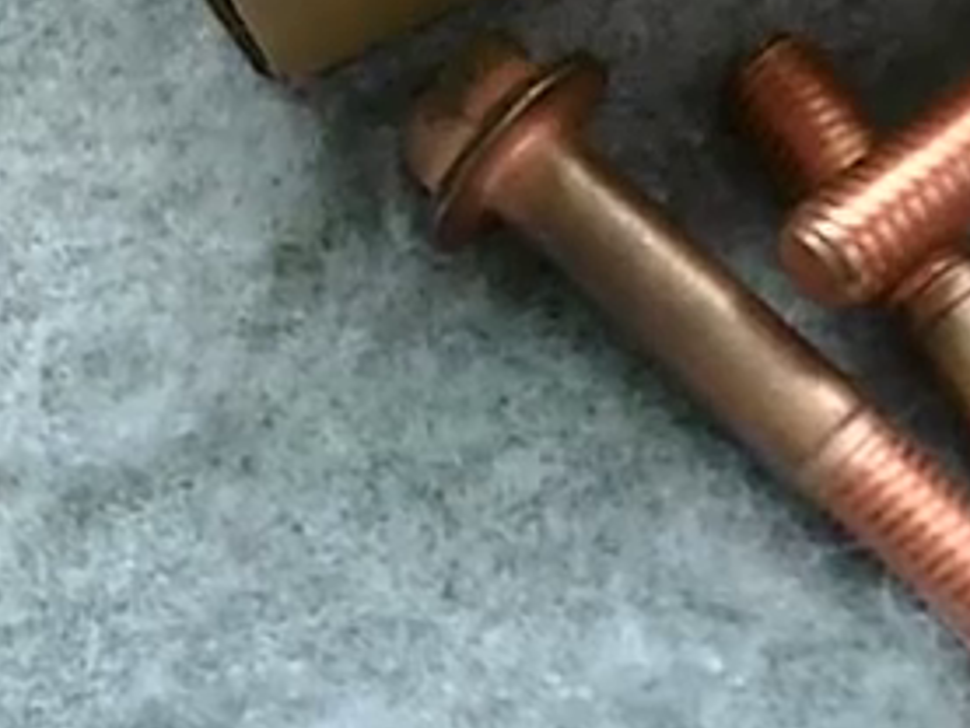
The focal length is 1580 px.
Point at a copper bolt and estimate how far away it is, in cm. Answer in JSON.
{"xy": [499, 152], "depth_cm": 13.6}
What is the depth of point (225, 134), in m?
0.155
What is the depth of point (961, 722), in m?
0.131
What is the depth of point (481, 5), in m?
0.151
